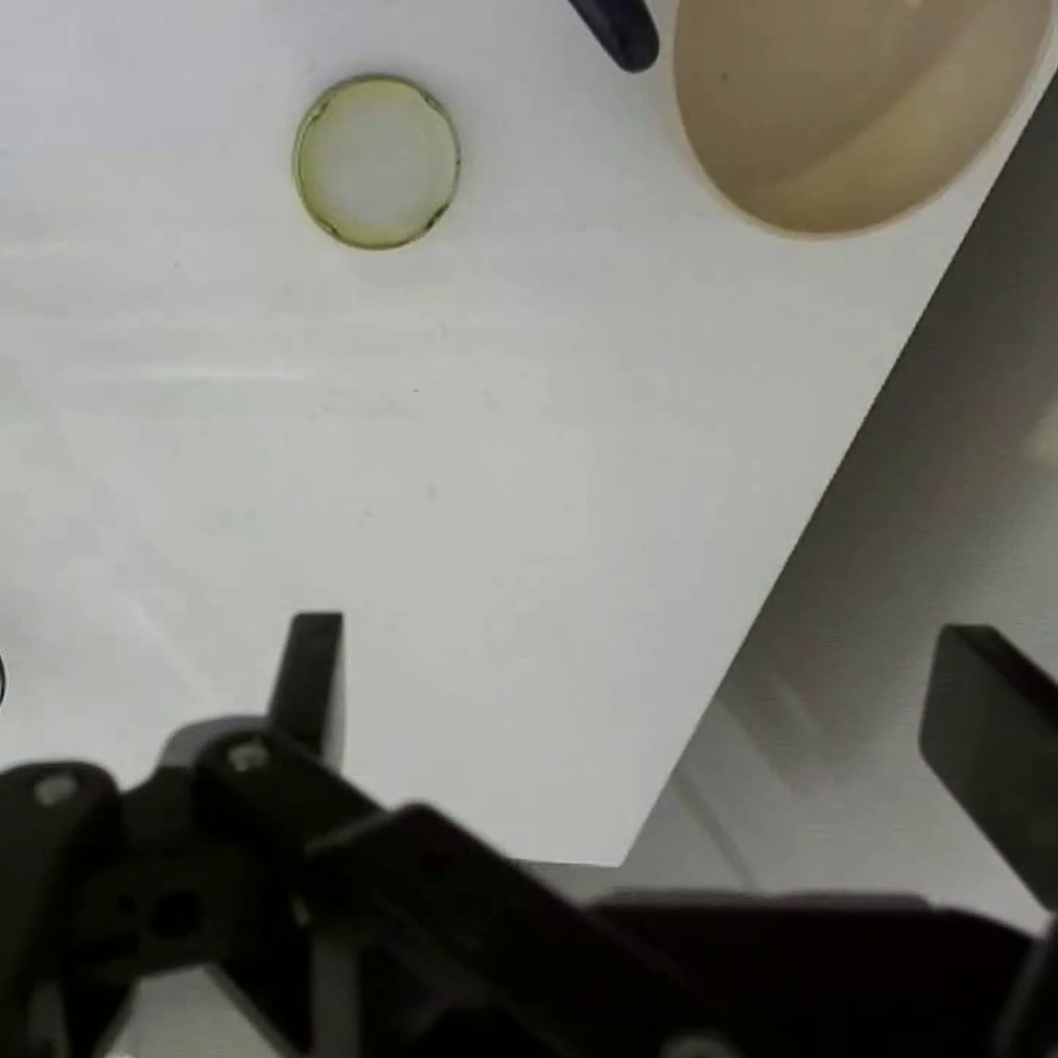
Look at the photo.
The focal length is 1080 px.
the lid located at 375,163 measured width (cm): 6.8
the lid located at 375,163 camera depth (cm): 43.2
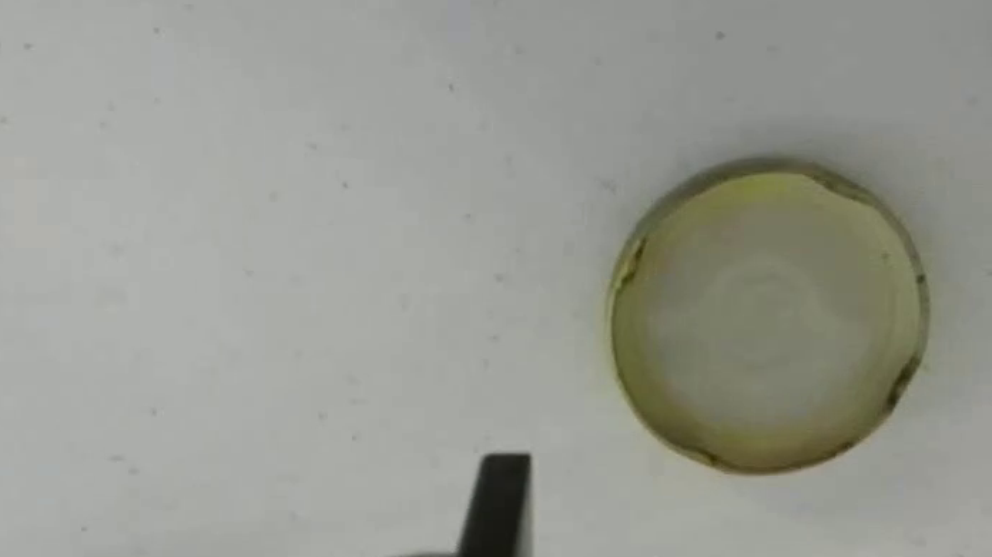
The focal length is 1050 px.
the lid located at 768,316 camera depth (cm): 22.3
